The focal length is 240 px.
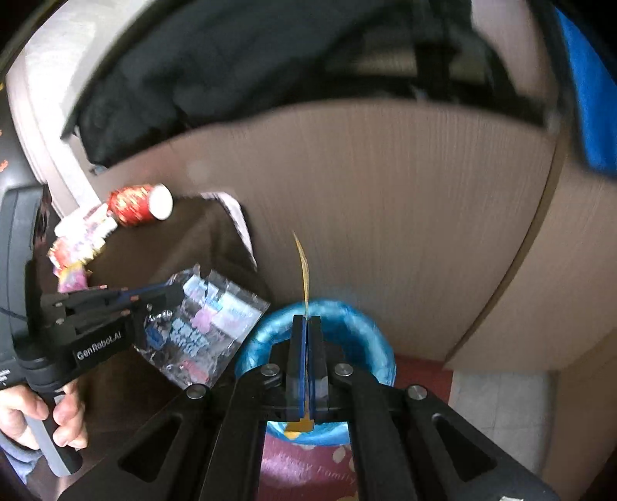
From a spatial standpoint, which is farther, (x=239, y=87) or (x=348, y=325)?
(x=348, y=325)

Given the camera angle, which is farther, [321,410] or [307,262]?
[307,262]

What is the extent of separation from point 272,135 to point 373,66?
0.122 metres

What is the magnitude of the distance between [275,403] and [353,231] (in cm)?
23.2

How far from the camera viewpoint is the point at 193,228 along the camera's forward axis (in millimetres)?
258

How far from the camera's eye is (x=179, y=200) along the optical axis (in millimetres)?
322

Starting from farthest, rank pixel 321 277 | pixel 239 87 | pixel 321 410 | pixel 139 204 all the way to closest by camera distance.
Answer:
pixel 321 277, pixel 139 204, pixel 239 87, pixel 321 410

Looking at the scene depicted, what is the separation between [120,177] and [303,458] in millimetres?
773

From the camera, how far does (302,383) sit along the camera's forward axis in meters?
0.075

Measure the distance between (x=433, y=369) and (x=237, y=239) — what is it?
1.863 ft

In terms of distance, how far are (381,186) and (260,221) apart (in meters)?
0.173

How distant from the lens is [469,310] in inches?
11.48

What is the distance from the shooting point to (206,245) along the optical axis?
0.268 meters

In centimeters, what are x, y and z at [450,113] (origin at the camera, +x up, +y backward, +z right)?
(11.8, -13.5, 11.4)

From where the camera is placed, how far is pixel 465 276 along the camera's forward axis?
0.825 ft

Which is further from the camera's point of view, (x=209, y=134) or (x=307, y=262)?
(x=307, y=262)

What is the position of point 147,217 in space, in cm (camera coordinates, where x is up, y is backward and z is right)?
(6.5, -28.3, -22.8)

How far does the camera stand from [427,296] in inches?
12.15

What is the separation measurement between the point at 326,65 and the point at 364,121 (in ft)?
0.193

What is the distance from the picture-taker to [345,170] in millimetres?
217

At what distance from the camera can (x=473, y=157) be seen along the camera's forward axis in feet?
0.497

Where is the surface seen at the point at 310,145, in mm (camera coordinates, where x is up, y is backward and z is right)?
(113, -209, 4)

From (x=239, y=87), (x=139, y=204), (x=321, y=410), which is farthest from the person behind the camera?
(x=139, y=204)
